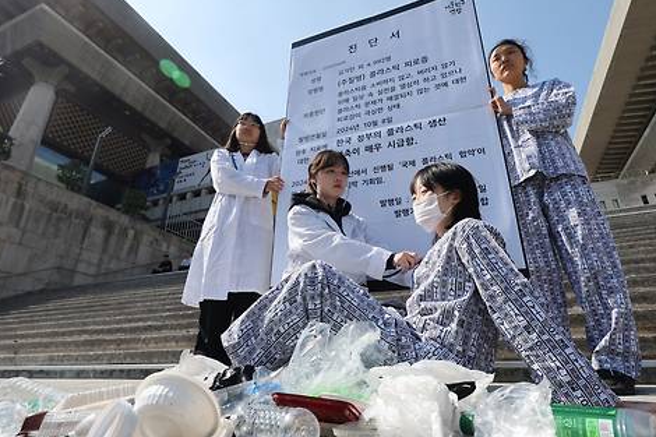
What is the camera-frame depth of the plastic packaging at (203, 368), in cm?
136.4
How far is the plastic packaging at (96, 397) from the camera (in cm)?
140.0
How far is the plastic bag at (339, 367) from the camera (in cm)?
114.6
